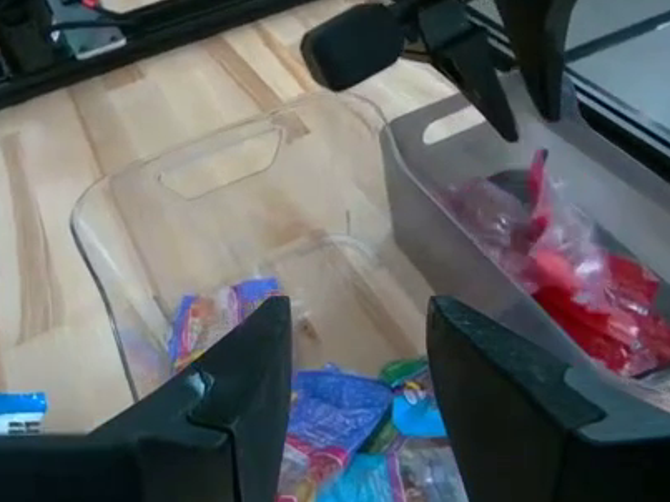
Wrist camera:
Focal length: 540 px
Input: Give me the range from the camera to the point at (x=221, y=4).
Output: Maybe 0.575 meters.
Input: does the point at (x=468, y=436) exceed 0.04 meters in distance from the camera
Answer yes or no.
Output: yes
Input: What's the z-distance of the point at (x=34, y=457) from the camera?
Output: That's 0.033 meters.
Input: how far away is the point at (x=203, y=82) from the camera in this shot
Output: It's 0.506 meters away.
Input: Let me know the depth of the point at (x=401, y=324).
Output: I'd estimate 0.327 meters.
Input: Estimate the real-world distance between the point at (x=401, y=324) and the point at (x=221, y=4).
Output: About 0.431 meters, straight-line.
Input: How far into the scene is the point at (x=183, y=2), counting from the camera?
Output: Approximately 0.571 meters.
Input: How far does the point at (x=393, y=489) lie from the point of view of this shot?
Output: It's 0.234 meters away.
